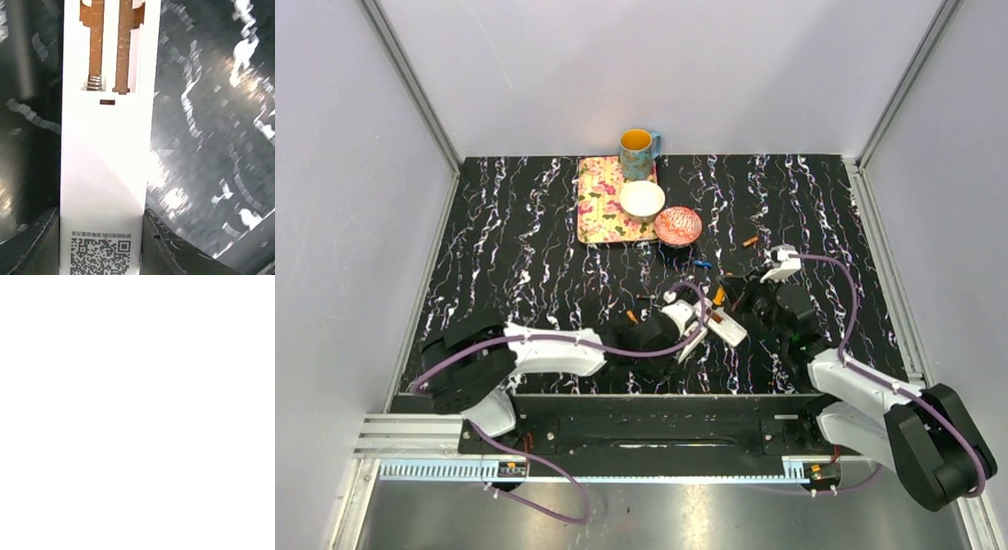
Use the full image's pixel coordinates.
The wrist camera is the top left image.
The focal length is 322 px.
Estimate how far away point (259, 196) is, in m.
0.169
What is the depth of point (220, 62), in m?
0.151
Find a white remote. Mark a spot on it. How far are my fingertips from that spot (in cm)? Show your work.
Where the fingertips would meet: pixel (100, 216), depth ~ 14.9 cm
White remote: pixel (103, 138), depth ~ 12.5 cm
Forward = object depth - fingertip depth = 12.5 - 14.9 = -2.4 cm
Right of the fingertips ~ 0.2 cm
Down from the fingertips ~ -3.3 cm
Total distance = sqrt(forward**2 + right**2 + down**2) = sqrt((-2.4)**2 + 0.2**2 + (-3.3)**2) = 4.1 cm
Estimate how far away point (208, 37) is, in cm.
14.8
